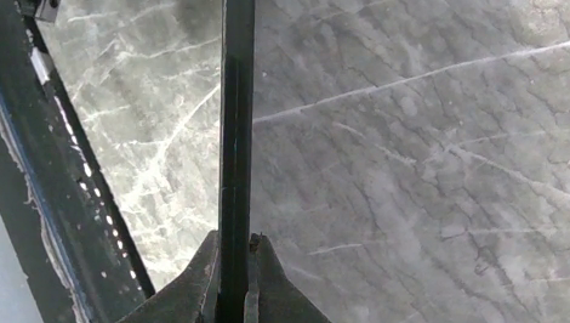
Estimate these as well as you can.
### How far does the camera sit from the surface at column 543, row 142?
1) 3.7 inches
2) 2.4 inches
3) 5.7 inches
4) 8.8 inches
4) 8.8 inches

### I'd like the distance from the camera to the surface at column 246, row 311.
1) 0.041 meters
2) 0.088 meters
2) 0.088 meters

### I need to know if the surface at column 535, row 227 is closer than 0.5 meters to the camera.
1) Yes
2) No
1) Yes

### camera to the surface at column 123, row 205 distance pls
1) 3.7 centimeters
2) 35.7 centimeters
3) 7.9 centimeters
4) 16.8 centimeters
2) 35.7 centimeters

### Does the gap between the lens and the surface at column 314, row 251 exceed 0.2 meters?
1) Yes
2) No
1) Yes

